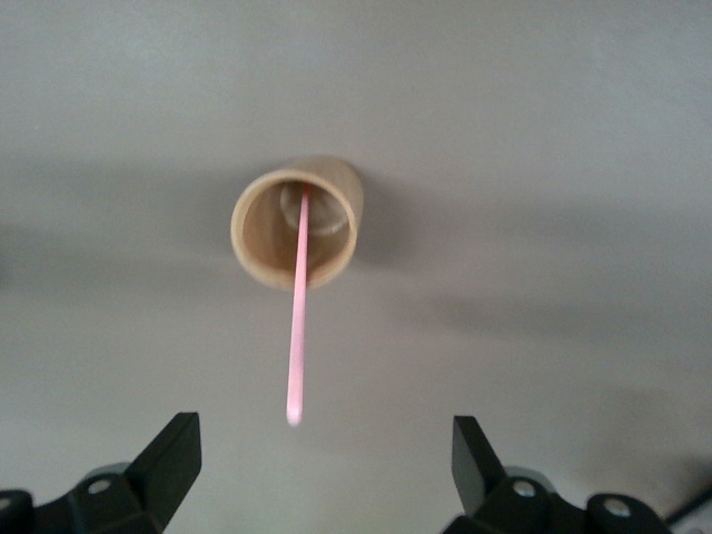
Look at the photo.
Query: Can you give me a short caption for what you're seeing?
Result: A pink stick in a tan cup
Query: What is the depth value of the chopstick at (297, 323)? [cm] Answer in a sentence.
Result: The camera sees the chopstick at (297, 323) at a depth of 26.1 cm.
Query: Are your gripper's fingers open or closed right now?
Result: They are open, with a wide gap between them.
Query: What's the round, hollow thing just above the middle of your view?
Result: A tan cup
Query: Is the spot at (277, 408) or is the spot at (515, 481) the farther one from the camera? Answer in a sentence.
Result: Of the spot at (277, 408) and the spot at (515, 481), the one sitting further away is the spot at (277, 408).
